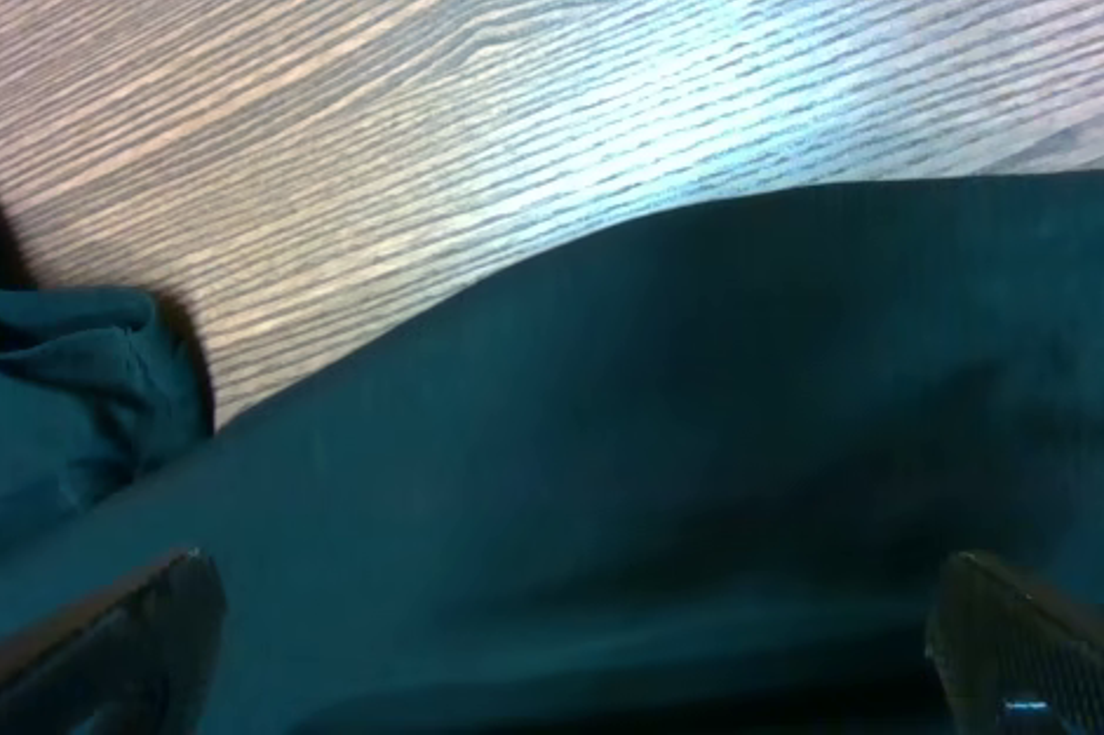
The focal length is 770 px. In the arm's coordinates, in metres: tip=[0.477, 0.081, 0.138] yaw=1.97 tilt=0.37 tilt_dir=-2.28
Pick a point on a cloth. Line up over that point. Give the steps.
Cloth: pixel (600, 510)
Going straight down, the gripper lands at: (655, 385)
Error right in the picture ~ -0.017 m
Error up in the picture ~ -0.040 m
Picture right, in the arm's axes = (cos(yaw), sin(yaw)) = (cos(1.97), sin(1.97)) = (-0.389, 0.921)
Picture up, in the arm's axes = (-sin(yaw), cos(yaw)) = (-0.921, -0.389)
Move = error right * picture right + error up * picture up = -0.017 * (-0.389, 0.921) + (-0.040) * (-0.921, -0.389) = (0.043, 0.000) m
Goal = tip + move = (0.477, 0.081) + (0.043, 0.000) = (0.520, 0.081) m
Distance to move = sqrt(0.043**2 + 0.000**2) = 0.043 m
Lined up before moving (within 0.02 m)? 0.043 >= 0.02, so no
